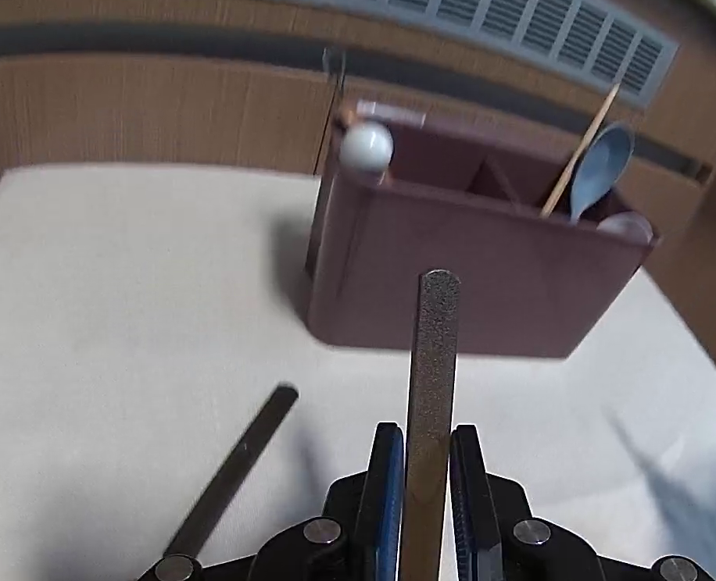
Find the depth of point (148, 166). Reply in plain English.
Relative to the camera, point (148, 166) sits at a depth of 0.350 metres.

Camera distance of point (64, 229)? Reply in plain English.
Point (64, 229) lies at roughly 0.277 metres from the camera.

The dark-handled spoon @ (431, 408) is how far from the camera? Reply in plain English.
From the look of it, the dark-handled spoon @ (431, 408) is 0.105 metres from the camera.

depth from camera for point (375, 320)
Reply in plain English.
Point (375, 320) is at a depth of 0.249 metres.

